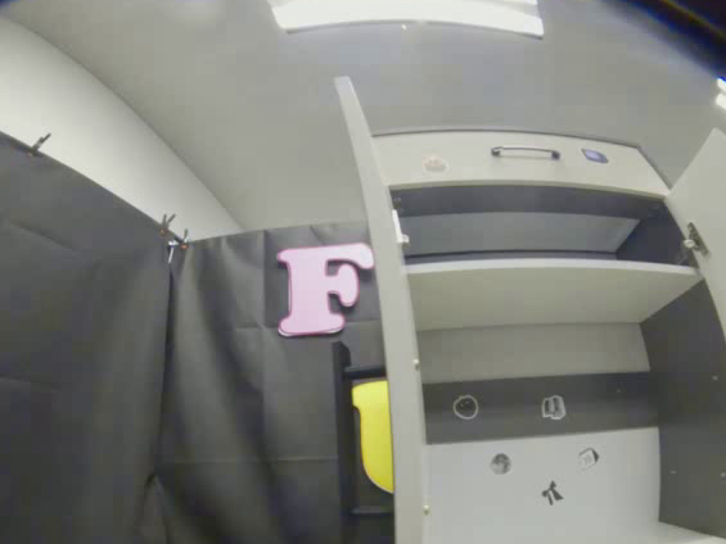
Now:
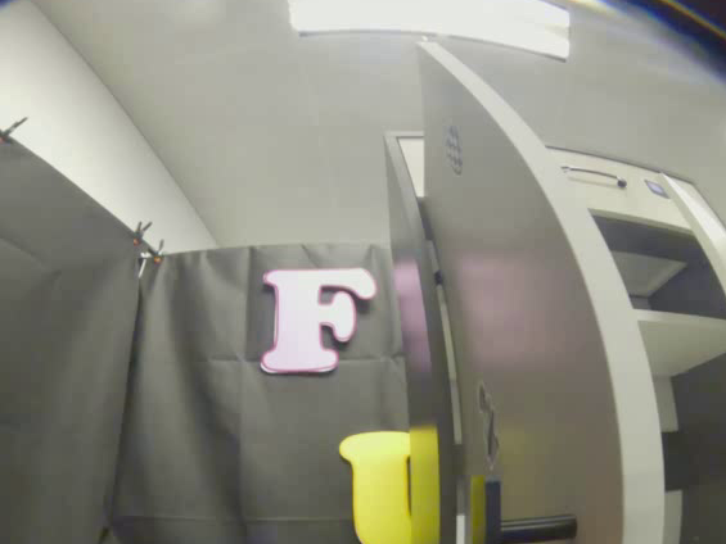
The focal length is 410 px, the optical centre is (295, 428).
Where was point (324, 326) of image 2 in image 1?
[331, 294]
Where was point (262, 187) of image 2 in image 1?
[277, 170]
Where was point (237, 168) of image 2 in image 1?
[250, 154]
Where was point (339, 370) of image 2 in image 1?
[346, 330]
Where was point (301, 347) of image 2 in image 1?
[312, 313]
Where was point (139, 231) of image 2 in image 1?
[165, 223]
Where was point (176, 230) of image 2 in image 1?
[200, 218]
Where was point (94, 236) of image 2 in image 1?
[126, 230]
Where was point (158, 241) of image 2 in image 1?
[183, 231]
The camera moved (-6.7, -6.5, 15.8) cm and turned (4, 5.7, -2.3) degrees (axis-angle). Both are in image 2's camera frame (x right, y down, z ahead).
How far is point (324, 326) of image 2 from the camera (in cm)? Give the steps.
Match in image 1: (331, 294)
Lens distortion: too large to triangulate
Estimated depth: about 102.7 cm
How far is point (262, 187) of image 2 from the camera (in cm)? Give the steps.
Match in image 1: (277, 170)
Lens distortion: too large to triangulate
Estimated depth: about 223.8 cm
